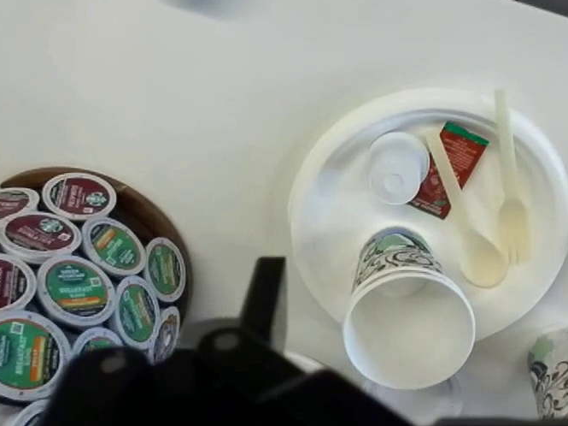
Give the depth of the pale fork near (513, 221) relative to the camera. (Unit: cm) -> 50.1 cm
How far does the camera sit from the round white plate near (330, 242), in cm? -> 51.8 cm
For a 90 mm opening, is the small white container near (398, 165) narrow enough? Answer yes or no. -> Yes
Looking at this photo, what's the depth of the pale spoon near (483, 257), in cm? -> 51.4 cm
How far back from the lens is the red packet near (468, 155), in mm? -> 482 mm
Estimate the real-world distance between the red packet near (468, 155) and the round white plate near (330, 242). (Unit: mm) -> 131 mm
